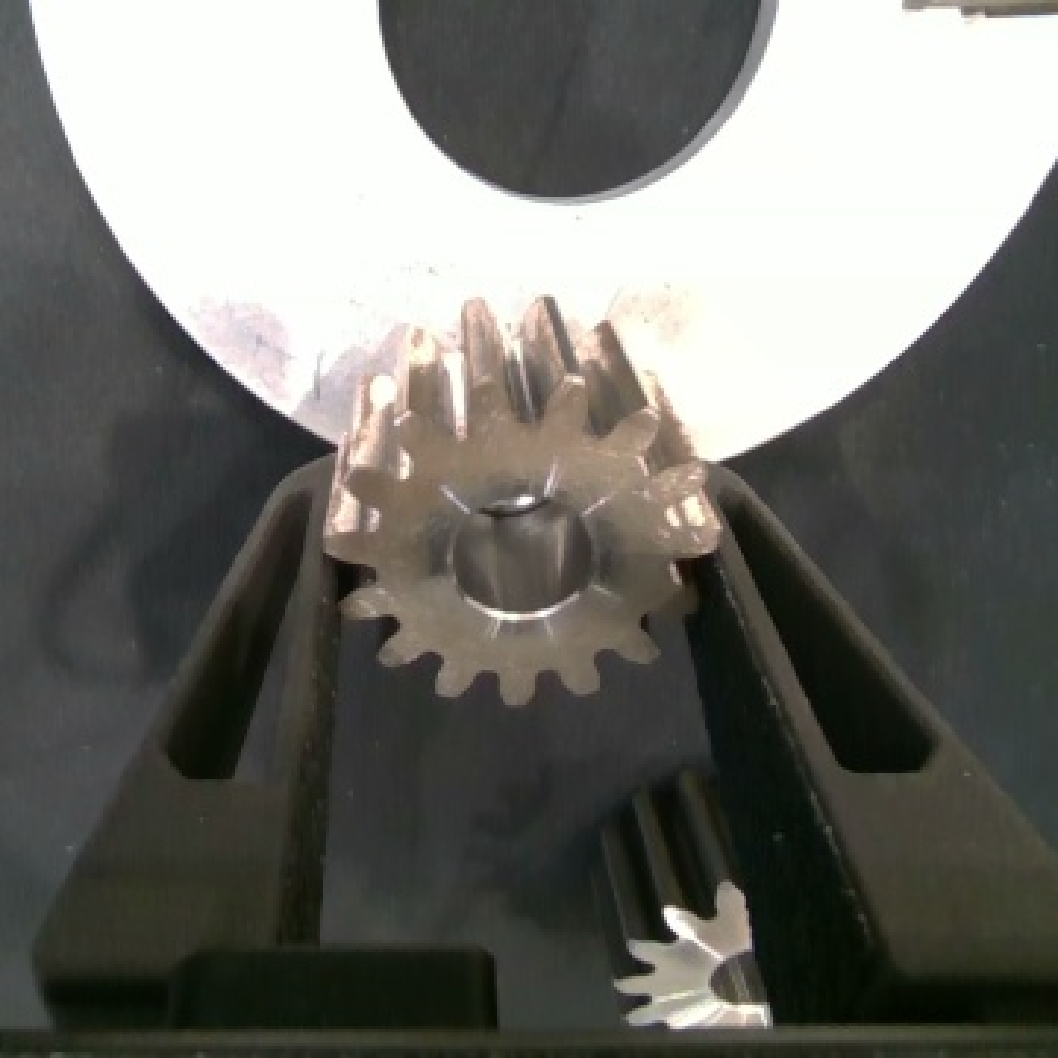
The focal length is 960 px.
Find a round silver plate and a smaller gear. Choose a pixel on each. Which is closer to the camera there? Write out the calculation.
Round silver plate: at (198, 265), depth ≈ 13.3 cm
Smaller gear: at (512, 559), depth ≈ 10.4 cm
Compare the depths: 10.4 < 13.3
Closer: smaller gear
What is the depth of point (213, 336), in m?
0.14
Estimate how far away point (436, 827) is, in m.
0.19
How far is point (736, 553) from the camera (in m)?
0.10
